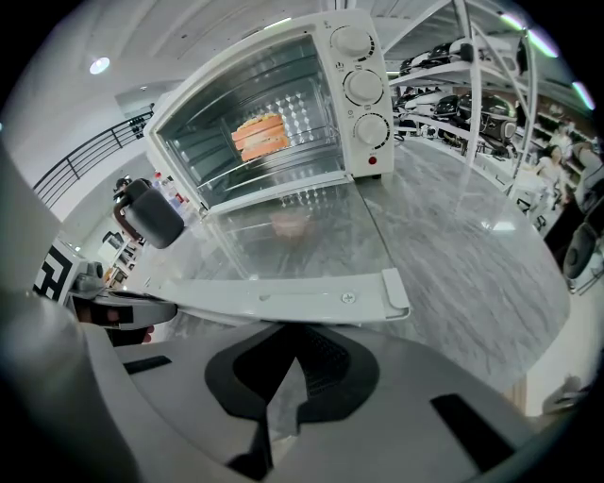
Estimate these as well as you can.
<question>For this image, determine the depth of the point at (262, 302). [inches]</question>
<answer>The depth is 4.2 in.</answer>
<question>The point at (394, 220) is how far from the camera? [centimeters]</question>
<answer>Approximately 15.8 cm.</answer>
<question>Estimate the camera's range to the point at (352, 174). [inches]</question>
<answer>I'd say 8.4 in.</answer>
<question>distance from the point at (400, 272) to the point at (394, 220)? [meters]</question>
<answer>About 0.075 m.</answer>
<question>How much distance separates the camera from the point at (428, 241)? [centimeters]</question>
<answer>I'd estimate 12.2 cm.</answer>
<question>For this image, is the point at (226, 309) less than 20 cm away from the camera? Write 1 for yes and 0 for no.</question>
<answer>1</answer>
